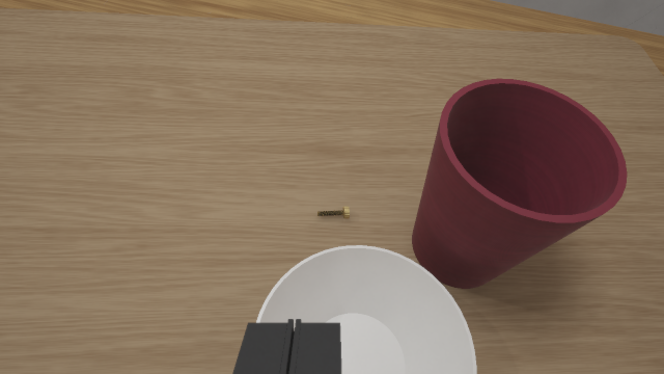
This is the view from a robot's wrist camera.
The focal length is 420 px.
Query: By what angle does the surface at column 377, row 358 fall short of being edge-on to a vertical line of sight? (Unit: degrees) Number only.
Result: 90
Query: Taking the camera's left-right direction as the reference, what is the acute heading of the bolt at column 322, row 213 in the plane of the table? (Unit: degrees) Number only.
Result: 6
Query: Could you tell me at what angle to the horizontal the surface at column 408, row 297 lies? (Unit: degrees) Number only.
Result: 54
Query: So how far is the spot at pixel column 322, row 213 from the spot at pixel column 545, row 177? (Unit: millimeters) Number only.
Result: 116
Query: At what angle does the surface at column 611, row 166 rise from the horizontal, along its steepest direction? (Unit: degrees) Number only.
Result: 83
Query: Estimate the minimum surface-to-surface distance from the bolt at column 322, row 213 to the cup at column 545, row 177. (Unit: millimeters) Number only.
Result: 36
